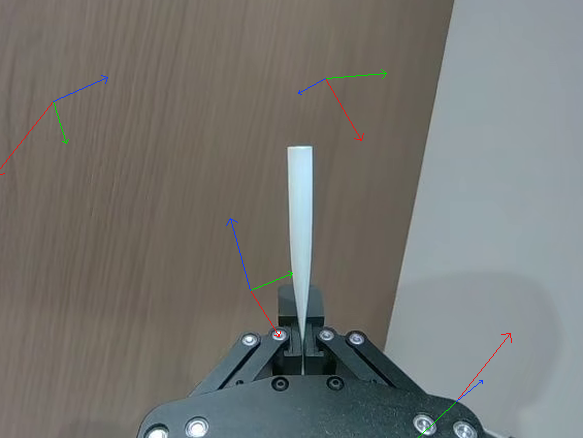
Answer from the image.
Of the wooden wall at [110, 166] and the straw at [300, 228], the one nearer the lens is the straw.
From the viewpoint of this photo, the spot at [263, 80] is 375 mm away.
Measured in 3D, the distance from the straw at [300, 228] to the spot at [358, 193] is 425 mm.
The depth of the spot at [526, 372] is 602 mm.
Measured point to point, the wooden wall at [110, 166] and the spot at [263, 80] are 169 mm apart.
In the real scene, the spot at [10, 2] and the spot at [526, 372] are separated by 717 mm, point to point.
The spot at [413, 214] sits 731 mm from the camera.
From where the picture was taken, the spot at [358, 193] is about 570 mm away.
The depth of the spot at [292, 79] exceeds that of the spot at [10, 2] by 200 mm.
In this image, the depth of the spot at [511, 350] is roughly 616 mm.
